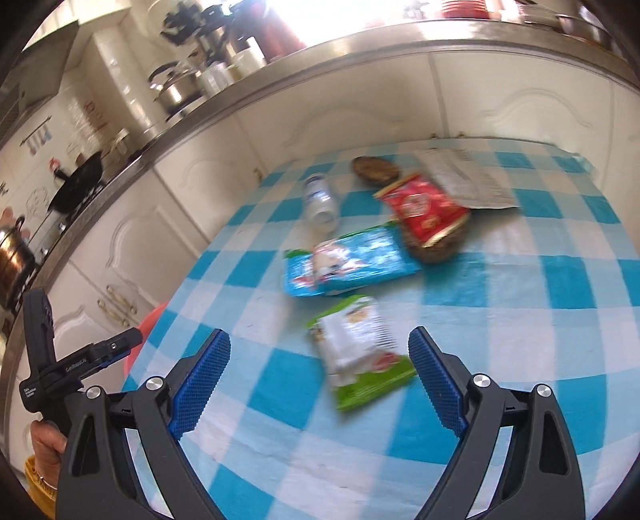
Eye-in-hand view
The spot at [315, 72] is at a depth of 13.1 inches.
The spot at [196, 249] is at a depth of 32.6 inches.
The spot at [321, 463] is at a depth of 4.7 inches.
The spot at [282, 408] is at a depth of 6.2 inches.
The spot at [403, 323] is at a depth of 6.8 inches.
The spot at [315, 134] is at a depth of 17.3 inches.
